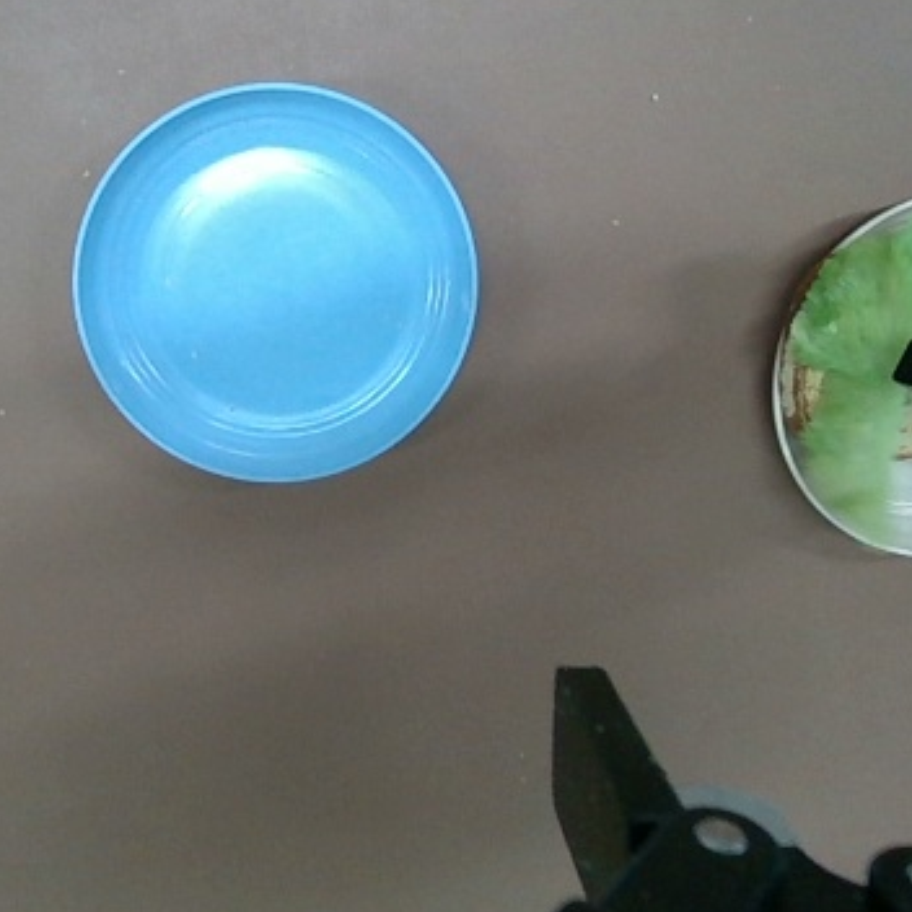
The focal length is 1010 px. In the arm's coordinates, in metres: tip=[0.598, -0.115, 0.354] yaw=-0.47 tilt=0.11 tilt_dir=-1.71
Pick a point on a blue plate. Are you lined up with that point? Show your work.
Blue plate: pixel (278, 252)
Going straight down, the gripper lands at: (280, 301)
Error right in the picture ≈ -0.001 m
Error up in the picture ≈ 0.025 m
Picture right, in the arm's axes = (cos(yaw), sin(yaw)) = (cos(-0.47), sin(-0.47)) = (0.892, -0.453)
Picture up, in the arm's axes = (-sin(yaw), cos(yaw)) = (0.453, 0.892)
Move = error right * picture right + error up * picture up = -0.001 * (0.892, -0.453) + 0.025 * (0.453, 0.892) = (0.010, 0.023) m
Goal = tip + move = (0.598, -0.115) + (0.010, 0.023) = (0.608, -0.092) m
Length of the move = sqrt(0.010^2 + 0.023^2) = 0.025 m
Lined up (within 0.02 m)? 0.025 >= 0.02, so no
